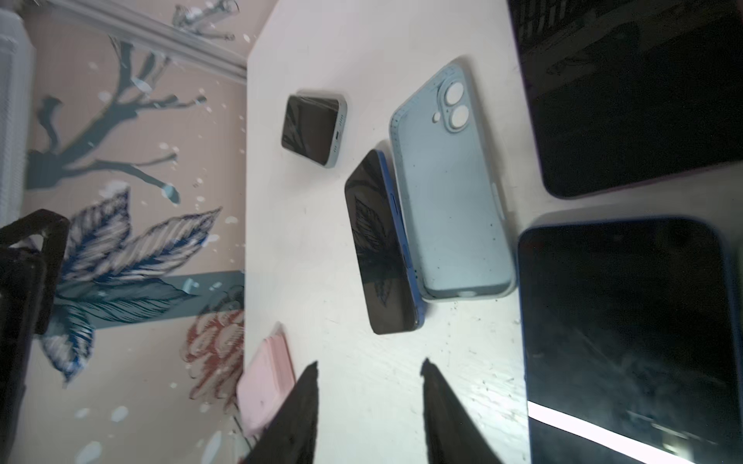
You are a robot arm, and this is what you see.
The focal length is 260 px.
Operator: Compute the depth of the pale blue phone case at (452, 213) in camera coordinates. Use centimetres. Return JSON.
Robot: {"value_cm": 18.9}
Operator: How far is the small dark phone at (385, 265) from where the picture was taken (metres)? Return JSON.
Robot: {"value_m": 0.231}
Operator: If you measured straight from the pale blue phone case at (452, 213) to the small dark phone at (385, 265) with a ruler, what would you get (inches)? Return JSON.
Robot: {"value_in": 2.9}
